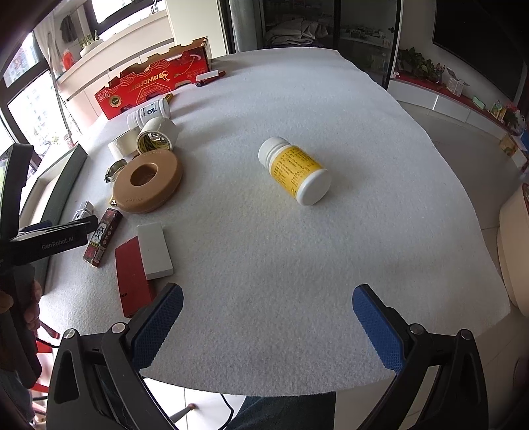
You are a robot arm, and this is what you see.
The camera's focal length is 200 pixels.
open gripper how much for the white bottle at 300,175? Tell me briefly.
=> Roughly 3.1 centimetres.
Say the depth of the white bottle at 300,175. Tell me briefly.
=> Around 14.1 centimetres.
Compute the depth of the small red box at 164,72 in camera coordinates. Tell me briefly.
=> 30.7 centimetres from the camera.
